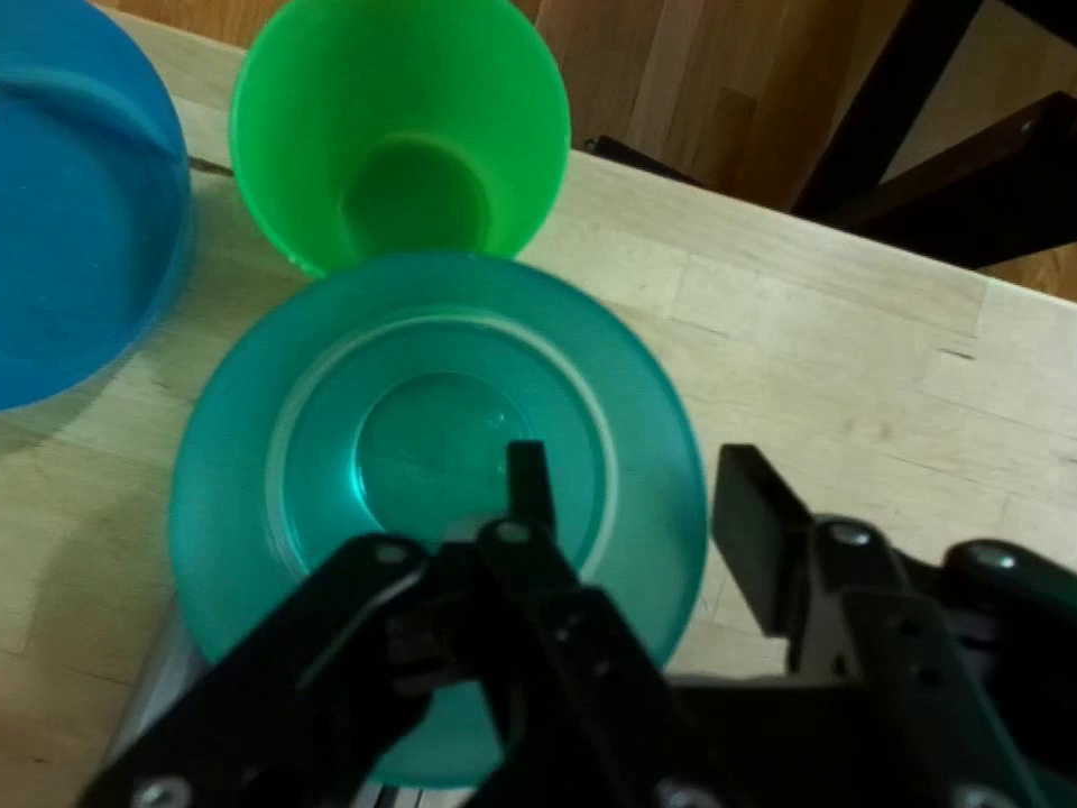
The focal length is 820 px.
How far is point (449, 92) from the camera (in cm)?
24.0
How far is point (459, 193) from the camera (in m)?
0.268
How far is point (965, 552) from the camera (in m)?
0.121
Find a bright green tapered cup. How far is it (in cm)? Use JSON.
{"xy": [402, 104], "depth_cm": 24.6}
